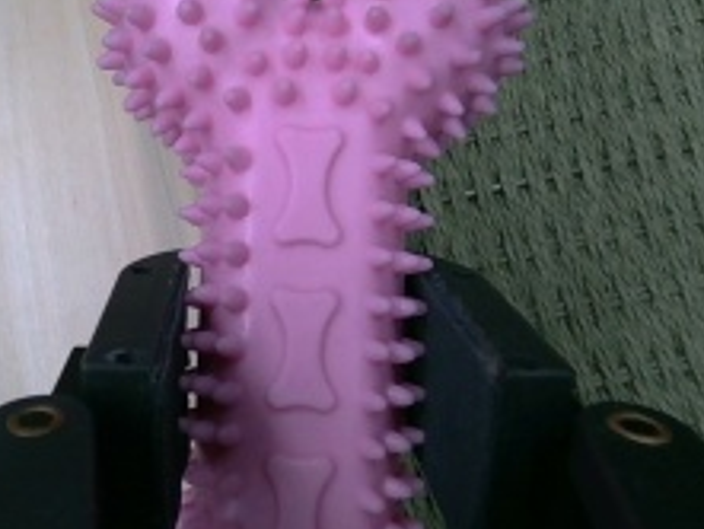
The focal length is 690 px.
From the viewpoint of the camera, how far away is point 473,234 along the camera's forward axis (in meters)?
0.275

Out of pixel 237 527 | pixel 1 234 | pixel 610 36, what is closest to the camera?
pixel 237 527

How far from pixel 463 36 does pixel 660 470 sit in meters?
0.049

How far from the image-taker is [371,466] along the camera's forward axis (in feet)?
0.249

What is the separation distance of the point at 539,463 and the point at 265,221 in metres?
0.037

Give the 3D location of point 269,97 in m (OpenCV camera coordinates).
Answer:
(-0.010, -0.019, 0.078)

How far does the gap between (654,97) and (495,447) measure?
0.254 meters

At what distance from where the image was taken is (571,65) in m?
0.291

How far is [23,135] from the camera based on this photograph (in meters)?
0.274

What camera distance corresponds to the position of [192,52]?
0.257 ft

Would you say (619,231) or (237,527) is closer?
(237,527)

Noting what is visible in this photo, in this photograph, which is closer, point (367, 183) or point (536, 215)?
point (367, 183)

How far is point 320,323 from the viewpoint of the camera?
76mm

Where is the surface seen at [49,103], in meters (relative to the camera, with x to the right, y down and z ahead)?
(-0.128, -0.069, 0.277)

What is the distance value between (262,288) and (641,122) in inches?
9.79

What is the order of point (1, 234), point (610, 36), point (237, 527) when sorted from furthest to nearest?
point (610, 36)
point (1, 234)
point (237, 527)

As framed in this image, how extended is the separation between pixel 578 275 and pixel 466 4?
0.208m

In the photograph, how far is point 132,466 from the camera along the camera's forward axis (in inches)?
2.61

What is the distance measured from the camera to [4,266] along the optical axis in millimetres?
264

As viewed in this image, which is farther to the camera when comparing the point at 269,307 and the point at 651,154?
the point at 651,154

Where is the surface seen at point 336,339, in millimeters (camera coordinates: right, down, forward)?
(-2, 8, 76)

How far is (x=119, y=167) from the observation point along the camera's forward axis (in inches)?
10.81

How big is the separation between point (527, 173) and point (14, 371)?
0.215 meters
